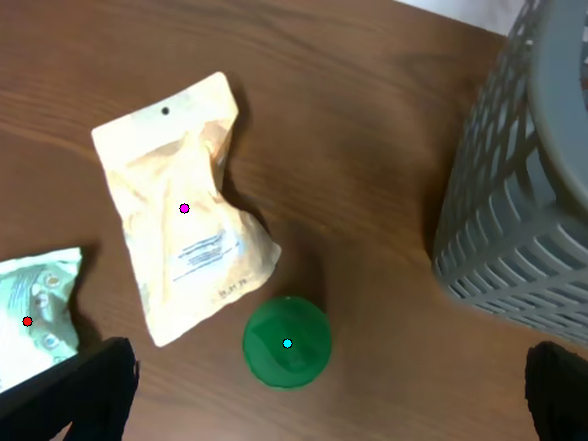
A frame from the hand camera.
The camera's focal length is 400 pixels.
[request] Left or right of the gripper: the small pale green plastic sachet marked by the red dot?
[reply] left
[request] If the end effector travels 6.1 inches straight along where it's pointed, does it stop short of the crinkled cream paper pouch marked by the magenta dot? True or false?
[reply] True.
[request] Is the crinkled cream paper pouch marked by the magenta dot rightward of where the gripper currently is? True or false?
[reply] False.
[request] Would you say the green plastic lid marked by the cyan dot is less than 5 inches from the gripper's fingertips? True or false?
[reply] False.
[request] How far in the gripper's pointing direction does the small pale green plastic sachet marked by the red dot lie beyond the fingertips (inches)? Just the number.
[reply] 6.5
